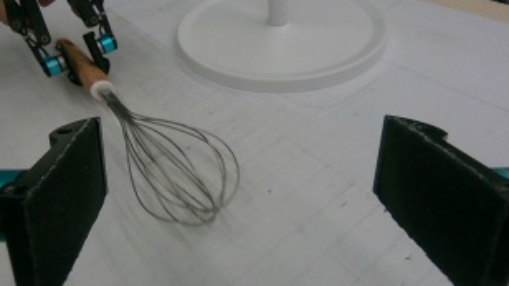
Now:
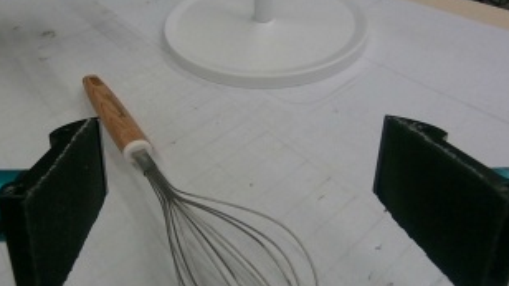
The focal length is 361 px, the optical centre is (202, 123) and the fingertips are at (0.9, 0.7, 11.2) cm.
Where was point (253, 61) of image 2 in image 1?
[268, 65]
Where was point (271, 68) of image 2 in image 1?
[288, 71]
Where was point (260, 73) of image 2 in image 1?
[276, 77]
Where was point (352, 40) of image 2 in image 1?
[371, 42]
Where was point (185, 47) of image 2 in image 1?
[199, 51]
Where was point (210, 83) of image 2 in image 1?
[225, 88]
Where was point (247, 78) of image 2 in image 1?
[262, 82]
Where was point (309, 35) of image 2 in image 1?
[326, 38]
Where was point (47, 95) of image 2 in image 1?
[59, 101]
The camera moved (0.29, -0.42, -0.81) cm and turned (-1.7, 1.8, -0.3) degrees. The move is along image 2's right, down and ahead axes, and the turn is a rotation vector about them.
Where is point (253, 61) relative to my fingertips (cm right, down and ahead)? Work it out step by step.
In image 1: (268, 65)
Lens distortion: small
Without the rotation = (268, 65) rotated by (1.7, -1.8, 0.3) degrees = (257, 55)
Disparity in y = 55 - 61 = -6 px, too small to triangulate
Estimated depth: about 32.0 cm
Right of the camera = (x - centre x) * depth / focal length = (253 - 202) * 32.0 / 361 = 4.5 cm
Down from the camera = (y - centre y) * depth / focal length = (61 - 123) * 32.0 / 361 = -5.5 cm
From the fingertips = (right, down, depth) - fingertips = (4.5, -5.5, 32.0) - (0.9, 0.7, 11.2) = (3.6, -6.2, 20.8) cm
Would closing now pinch that exact spot? no
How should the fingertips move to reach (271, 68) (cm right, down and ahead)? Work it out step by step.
In image 1: (288, 71)
Lens distortion: small
Without the rotation = (288, 71) rotated by (1.7, -1.8, 0.3) degrees = (277, 61)
Disparity in y = 61 - 68 = -7 px, too small to triangulate
Estimated depth: about 31.0 cm
Right of the camera = (x - centre x) * depth / focal length = (271 - 202) * 31.0 / 361 = 5.9 cm
Down from the camera = (y - centre y) * depth / focal length = (68 - 123) * 31.0 / 361 = -4.7 cm
From the fingertips = (right, down, depth) - fingertips = (5.9, -4.7, 31.0) - (0.9, 0.7, 11.2) = (5.0, -5.4, 19.8) cm
Would closing now pinch that exact spot? no
